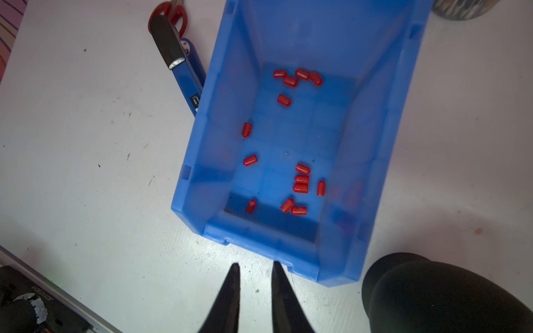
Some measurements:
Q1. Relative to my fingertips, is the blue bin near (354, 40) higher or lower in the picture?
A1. higher

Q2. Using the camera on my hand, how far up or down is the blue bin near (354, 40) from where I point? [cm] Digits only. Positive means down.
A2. -11.0

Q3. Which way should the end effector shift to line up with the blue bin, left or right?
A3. right

